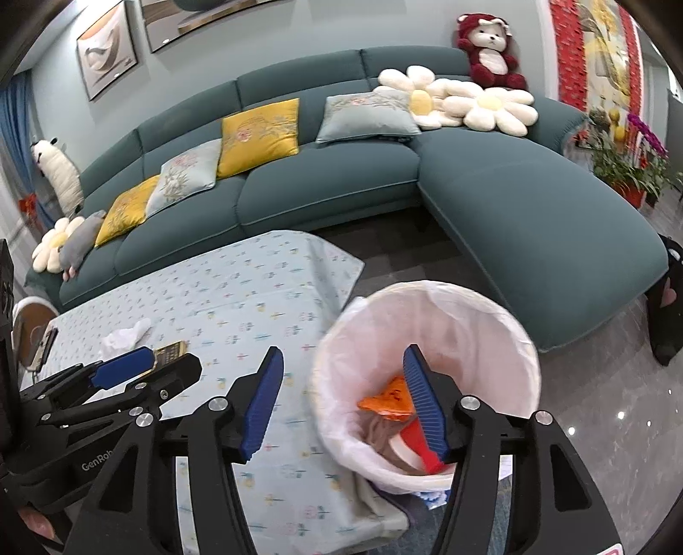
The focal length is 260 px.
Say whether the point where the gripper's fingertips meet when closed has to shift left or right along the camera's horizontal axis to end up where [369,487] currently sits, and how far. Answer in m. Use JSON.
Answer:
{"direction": "right", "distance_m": 0.031}

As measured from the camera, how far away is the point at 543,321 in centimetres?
38.4

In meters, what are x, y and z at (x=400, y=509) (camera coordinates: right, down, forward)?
(0.066, 0.257, 0.221)

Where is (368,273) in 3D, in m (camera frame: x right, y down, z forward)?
(0.100, -0.056, 1.045)

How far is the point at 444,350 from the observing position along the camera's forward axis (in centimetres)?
37.8

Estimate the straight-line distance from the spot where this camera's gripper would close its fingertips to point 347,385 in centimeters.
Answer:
24.1

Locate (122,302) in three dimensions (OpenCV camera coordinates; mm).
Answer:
(-570, 40, 505)

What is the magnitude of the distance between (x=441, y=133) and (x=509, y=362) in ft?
3.47

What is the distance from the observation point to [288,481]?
214mm

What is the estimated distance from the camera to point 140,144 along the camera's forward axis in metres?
1.11

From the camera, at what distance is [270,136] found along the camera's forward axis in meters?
1.00

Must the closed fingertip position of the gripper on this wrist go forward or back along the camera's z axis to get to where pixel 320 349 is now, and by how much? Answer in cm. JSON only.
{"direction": "forward", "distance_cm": 16.0}

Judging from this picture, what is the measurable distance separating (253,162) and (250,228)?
14.01 inches

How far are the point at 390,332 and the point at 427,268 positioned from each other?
696mm

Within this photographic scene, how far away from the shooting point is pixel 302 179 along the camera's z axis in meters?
0.88

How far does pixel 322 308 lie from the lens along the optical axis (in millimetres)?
391

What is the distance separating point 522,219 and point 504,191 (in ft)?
0.41

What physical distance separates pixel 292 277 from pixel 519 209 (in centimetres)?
54.1

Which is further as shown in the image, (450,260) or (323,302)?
(450,260)

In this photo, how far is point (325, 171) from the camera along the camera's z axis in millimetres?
883

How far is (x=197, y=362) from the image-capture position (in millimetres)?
135

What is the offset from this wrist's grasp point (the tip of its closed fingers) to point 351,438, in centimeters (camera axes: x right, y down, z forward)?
(0.7, 10.3, 8.7)

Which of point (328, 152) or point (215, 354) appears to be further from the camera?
point (328, 152)

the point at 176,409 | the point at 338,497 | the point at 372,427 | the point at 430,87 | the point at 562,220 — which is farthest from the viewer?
the point at 430,87

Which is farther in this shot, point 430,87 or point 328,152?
point 430,87

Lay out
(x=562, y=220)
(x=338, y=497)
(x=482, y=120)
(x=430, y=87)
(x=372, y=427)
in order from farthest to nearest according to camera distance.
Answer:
(x=430, y=87)
(x=482, y=120)
(x=562, y=220)
(x=372, y=427)
(x=338, y=497)

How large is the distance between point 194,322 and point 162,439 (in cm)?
39.1
